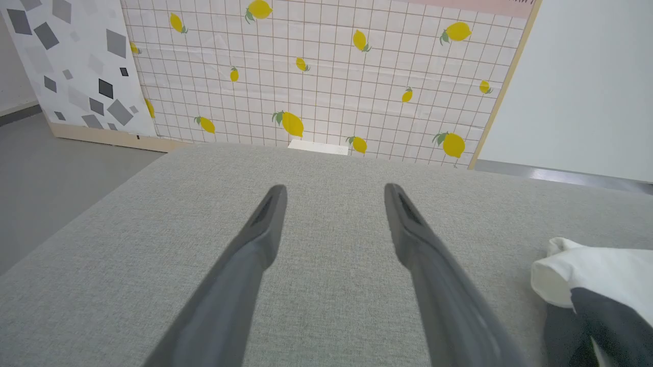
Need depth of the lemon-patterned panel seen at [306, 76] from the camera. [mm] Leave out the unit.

841

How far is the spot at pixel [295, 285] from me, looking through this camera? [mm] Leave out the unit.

215

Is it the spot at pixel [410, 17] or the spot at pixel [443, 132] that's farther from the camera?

spot at pixel [443, 132]

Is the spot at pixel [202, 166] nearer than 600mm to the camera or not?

yes

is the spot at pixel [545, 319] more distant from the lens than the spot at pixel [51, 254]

no

